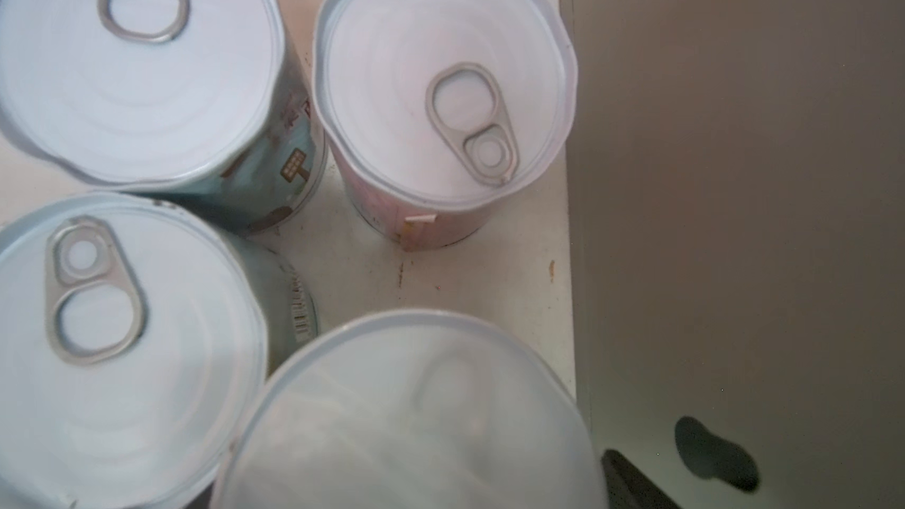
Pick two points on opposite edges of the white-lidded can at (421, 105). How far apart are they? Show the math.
Physical size ≈ 7.3 cm
Endpoints: (314, 105), (575, 105)
Size in the image = 575 - 314 = 261 px
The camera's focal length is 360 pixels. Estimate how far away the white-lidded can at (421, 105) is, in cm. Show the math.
Distance from the camera = focal length × physical size / size in the image = 360 × 7.3 / 261 = 10.1 cm
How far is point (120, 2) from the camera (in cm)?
9.2
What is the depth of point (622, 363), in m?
0.129
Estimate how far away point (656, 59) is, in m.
0.112
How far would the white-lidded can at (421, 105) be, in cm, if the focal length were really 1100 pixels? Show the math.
Distance from the camera = focal length × physical size / size in the image = 1100 × 7.3 / 261 = 30.8 cm
